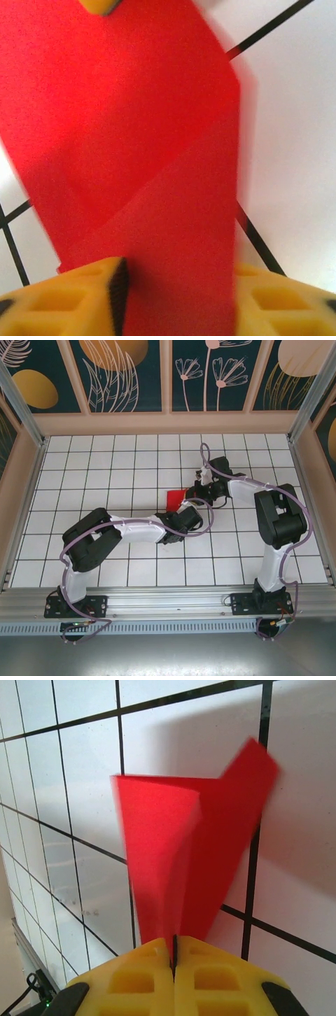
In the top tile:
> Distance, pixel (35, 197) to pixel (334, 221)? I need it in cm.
12.4 centimeters
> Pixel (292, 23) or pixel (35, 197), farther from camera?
Pixel (35, 197)
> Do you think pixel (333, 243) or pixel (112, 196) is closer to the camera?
Pixel (333, 243)
